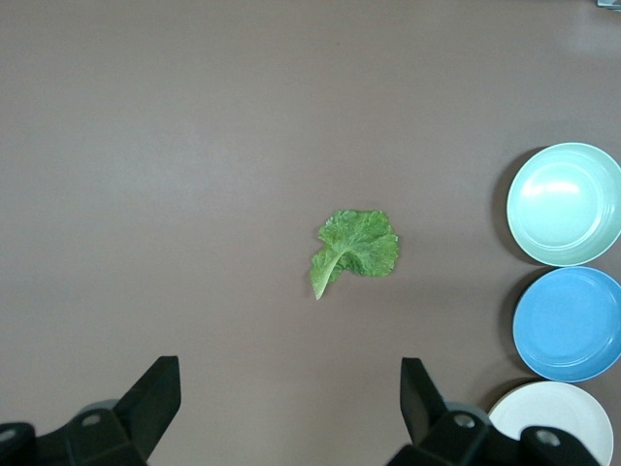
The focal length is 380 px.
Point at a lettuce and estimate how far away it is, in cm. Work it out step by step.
Pixel: (356, 248)
Edges: (312, 260), (394, 232)
Size in pixels = √((394 - 312)² + (260 - 232)²) = 87 px
Real size ≈ 14.4 cm
Depth = focal length · real size / size in pixels = 380 · 14.4 / 87 = 62.9 cm
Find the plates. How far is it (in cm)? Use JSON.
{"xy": [563, 204], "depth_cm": 61.7}
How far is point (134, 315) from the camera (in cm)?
63.5
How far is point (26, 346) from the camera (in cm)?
63.8
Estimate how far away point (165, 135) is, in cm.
60.6
